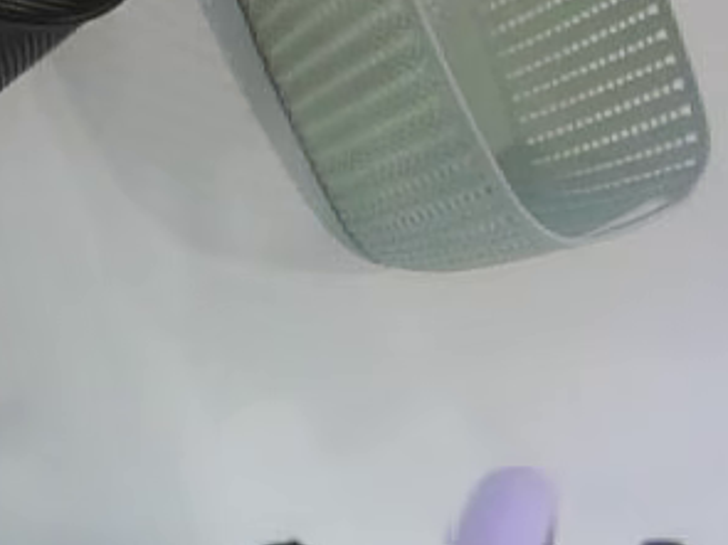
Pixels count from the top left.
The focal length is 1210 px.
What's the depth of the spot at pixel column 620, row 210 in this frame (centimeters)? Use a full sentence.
The spot at pixel column 620, row 210 is at a depth of 47.3 centimeters.
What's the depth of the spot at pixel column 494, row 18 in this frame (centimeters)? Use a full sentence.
The spot at pixel column 494, row 18 is at a depth of 54.0 centimeters.
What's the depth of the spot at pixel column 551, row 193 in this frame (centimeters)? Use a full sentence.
The spot at pixel column 551, row 193 is at a depth of 53.0 centimeters.
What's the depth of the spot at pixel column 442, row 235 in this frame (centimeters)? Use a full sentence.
The spot at pixel column 442, row 235 is at a depth of 43.2 centimeters.
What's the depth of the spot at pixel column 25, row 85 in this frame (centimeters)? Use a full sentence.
The spot at pixel column 25, row 85 is at a depth of 40.1 centimeters.
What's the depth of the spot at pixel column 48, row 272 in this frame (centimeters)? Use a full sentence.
The spot at pixel column 48, row 272 is at a depth of 38.7 centimeters.
